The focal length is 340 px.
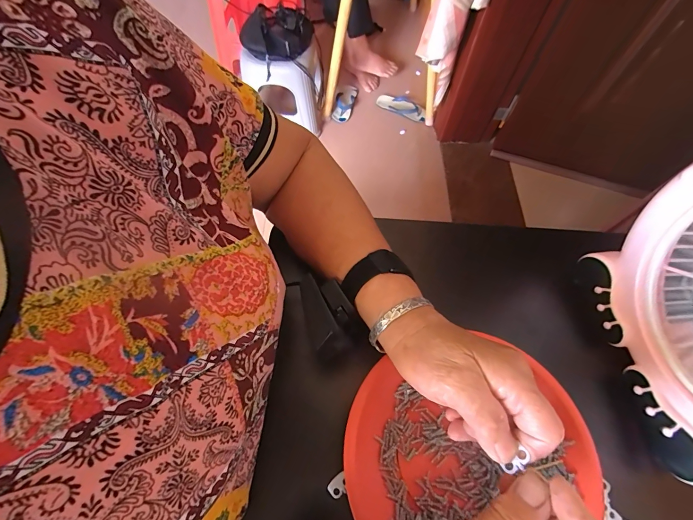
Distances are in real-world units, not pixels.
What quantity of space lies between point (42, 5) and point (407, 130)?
4.970 ft

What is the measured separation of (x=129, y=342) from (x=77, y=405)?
0.108ft

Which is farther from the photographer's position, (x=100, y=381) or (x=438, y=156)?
(x=438, y=156)

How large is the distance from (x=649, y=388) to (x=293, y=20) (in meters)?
1.407

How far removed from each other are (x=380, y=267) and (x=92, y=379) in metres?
0.188

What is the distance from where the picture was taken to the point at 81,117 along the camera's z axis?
0.166m

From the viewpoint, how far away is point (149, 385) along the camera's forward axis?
6.96 inches

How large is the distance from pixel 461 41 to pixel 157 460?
133.5 centimetres

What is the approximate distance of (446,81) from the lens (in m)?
1.260

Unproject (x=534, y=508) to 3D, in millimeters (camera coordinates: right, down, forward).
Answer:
(100, 132, 180)

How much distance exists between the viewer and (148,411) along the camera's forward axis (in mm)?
175

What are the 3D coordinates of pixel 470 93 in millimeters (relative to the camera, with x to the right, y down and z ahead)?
(530, -708, 1446)

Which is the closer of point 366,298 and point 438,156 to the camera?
point 366,298

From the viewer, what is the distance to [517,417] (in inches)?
7.97

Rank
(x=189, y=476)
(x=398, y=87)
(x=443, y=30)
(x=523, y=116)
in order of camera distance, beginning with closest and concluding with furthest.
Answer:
(x=189, y=476), (x=443, y=30), (x=523, y=116), (x=398, y=87)

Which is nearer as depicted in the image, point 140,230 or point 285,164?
point 140,230

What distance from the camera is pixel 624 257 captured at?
1.030 feet

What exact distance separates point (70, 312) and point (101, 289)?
0.053ft

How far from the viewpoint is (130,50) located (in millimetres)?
184

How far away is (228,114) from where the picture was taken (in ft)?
0.815

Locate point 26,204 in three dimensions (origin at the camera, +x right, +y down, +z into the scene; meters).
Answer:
(-0.132, -0.023, 0.139)

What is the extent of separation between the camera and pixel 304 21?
1221mm

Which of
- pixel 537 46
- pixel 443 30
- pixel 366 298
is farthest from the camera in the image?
pixel 537 46
